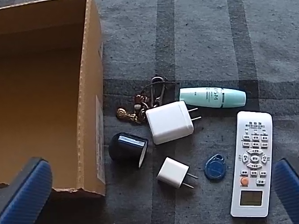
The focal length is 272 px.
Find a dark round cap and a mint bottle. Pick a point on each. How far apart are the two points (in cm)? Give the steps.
Dark round cap: at (128, 148), depth: about 30.0 cm
Mint bottle: at (212, 96), depth: about 34.3 cm
Gap across the image: about 11.7 cm
Depth gap = 34.3 - 30.0 = 4.3 cm
Distance = sqrt(gap across the image^2 + depth gap^2) = sqrt(11.7^2 + 4.3^2) = 12.5 cm
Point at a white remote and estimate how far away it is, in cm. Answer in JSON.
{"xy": [251, 164], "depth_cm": 30.8}
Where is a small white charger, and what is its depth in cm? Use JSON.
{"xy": [172, 171], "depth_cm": 30.0}
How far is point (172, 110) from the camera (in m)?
0.33
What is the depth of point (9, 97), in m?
0.35
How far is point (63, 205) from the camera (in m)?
0.29
